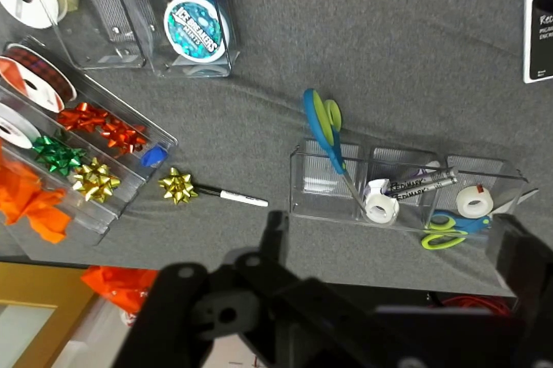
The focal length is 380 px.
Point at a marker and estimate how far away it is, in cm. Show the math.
Position in the image: (204, 189)
Opposite edges: (194, 187), (267, 203)
Apparent span = sqrt((267 - 194)**2 + (203 - 187)**2) = 75 px
Physical span ~ 13.6 cm
Depth = focal length * physical span / apparent span = 380 * 13.6 / 75 = 68.9 cm
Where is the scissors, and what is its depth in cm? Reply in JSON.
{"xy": [322, 111], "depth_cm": 49.7}
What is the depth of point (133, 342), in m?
0.082
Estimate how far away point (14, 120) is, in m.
0.565
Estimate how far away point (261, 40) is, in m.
0.497
